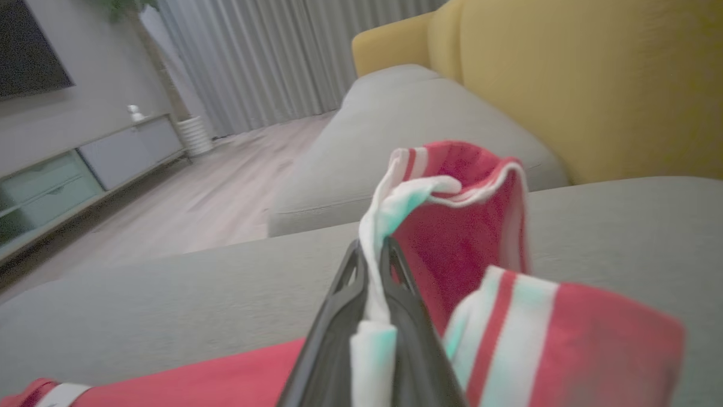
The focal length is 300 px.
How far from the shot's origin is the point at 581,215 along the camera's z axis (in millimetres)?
271

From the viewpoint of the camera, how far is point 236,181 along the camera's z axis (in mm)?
1988

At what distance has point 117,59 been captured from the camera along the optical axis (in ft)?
8.697

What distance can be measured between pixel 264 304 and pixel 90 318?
222 mm

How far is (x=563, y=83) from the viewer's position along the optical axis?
1.672ft

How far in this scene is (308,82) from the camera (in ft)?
11.368

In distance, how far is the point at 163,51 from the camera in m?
3.297

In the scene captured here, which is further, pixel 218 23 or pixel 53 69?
pixel 218 23

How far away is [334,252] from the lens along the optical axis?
30.8cm

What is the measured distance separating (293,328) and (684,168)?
556 mm

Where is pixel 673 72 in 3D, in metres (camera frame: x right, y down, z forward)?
(0.389, -0.164, 0.348)

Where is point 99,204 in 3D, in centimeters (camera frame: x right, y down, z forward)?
(-209.9, 0.9, 236.5)

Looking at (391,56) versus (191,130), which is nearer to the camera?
(391,56)

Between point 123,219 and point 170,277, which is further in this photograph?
point 123,219

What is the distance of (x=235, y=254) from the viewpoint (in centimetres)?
36.3

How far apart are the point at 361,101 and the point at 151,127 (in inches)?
84.28

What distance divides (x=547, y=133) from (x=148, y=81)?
3.529 metres
